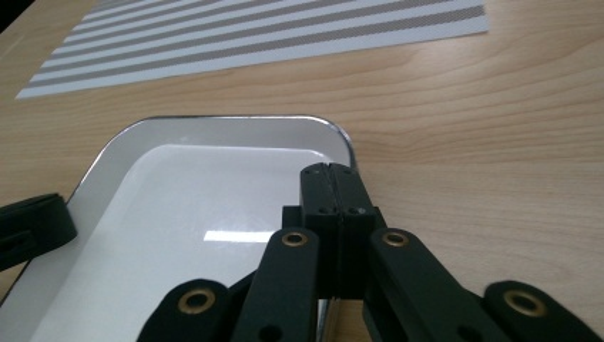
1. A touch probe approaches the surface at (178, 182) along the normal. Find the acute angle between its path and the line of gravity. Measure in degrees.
approx. 1°
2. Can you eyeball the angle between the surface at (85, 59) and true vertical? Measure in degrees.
approx. 90°
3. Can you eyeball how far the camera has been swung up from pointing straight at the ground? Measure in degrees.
approx. 37°
